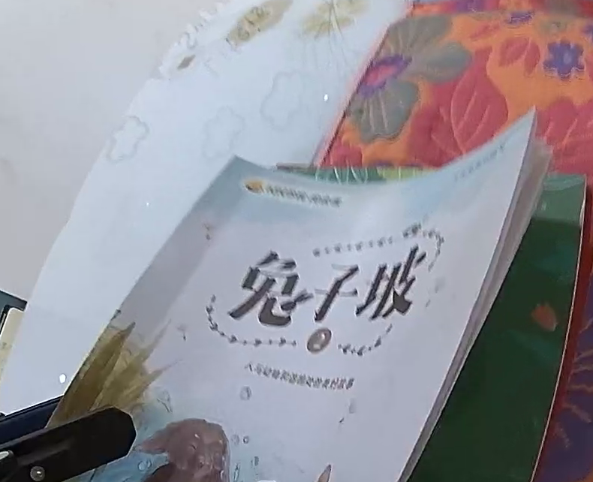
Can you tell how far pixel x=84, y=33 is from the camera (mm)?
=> About 1193 mm
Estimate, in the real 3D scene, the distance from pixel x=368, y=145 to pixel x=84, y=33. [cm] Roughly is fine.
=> About 129 cm
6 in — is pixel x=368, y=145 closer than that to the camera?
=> No
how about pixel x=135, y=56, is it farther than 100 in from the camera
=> No
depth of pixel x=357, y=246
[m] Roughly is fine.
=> About 0.17 m
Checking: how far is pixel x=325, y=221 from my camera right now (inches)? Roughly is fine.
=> About 8 in
